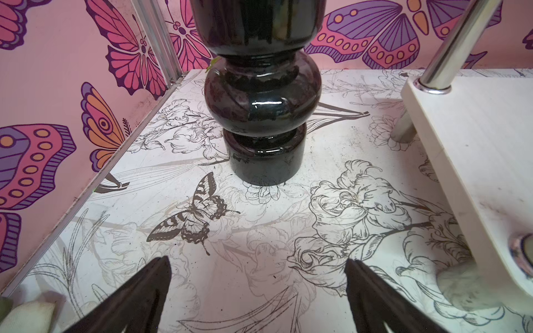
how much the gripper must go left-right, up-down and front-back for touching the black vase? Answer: Right: 0.4 cm, then up: 7.6 cm, then forward: 7.9 cm.
